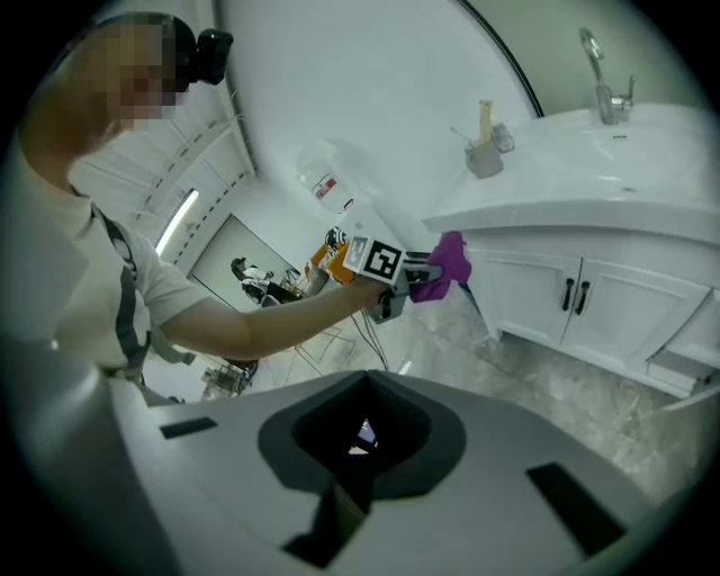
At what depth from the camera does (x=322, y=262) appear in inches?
126.09

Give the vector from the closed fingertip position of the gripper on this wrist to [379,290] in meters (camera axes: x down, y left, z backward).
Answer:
(-0.045, -0.033, -0.202)

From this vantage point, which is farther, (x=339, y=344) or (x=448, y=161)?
(x=339, y=344)

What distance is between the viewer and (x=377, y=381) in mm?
87

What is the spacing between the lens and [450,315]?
1047 mm

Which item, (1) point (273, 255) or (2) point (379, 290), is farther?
(1) point (273, 255)

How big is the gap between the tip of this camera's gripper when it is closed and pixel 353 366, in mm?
1407

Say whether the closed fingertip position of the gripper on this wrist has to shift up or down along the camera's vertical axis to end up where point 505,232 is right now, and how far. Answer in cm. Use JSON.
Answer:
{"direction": "up", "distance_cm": 16.6}

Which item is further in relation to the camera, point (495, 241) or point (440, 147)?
point (440, 147)

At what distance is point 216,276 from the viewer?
10.733 ft

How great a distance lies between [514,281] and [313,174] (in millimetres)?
1370

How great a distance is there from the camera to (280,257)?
3.651m

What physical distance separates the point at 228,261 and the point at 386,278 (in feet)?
14.574

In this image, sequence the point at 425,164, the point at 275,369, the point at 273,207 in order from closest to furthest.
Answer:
the point at 425,164, the point at 275,369, the point at 273,207

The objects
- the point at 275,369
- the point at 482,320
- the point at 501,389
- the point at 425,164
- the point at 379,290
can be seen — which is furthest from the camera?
the point at 275,369

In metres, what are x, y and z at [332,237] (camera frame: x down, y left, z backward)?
(-0.660, 0.446, -2.244)

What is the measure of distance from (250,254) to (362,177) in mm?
3461

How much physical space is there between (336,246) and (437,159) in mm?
1697

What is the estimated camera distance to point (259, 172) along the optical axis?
2872 millimetres

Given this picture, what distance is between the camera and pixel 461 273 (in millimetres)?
339

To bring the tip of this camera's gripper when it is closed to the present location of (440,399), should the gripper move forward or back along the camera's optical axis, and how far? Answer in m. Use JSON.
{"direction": "back", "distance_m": 0.043}

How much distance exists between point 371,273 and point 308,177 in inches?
49.87

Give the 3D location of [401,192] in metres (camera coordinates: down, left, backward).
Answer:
(-0.649, -0.248, -1.083)

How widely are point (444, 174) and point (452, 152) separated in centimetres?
14.0

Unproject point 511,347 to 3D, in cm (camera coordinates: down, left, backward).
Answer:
(30.2, -72.6, -66.7)

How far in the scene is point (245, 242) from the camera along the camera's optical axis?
3.352 m

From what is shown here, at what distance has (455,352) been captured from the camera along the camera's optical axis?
87.1cm
